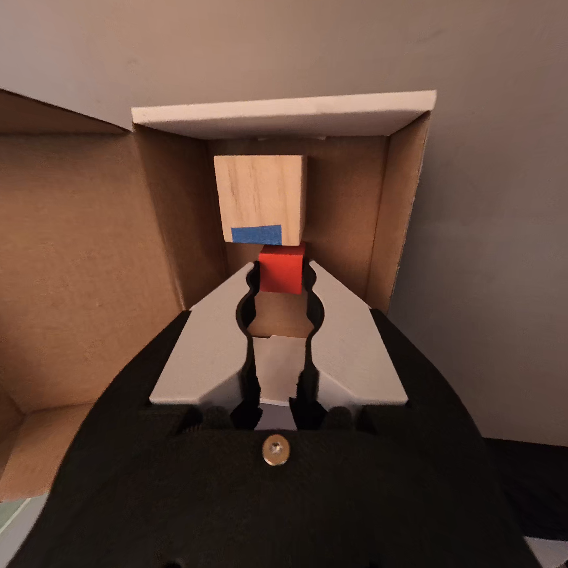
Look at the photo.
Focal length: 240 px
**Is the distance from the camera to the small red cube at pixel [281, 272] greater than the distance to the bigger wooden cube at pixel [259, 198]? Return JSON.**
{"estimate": true}

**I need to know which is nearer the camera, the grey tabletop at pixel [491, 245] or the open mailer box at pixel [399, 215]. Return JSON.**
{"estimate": "open mailer box"}

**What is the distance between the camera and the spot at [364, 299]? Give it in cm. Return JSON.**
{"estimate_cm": 16.5}

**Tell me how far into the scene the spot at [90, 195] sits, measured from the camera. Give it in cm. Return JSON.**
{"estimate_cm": 9.8}

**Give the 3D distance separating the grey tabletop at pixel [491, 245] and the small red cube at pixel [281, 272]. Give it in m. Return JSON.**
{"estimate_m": 0.122}

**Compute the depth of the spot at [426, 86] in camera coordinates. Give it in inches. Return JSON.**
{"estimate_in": 4.4}

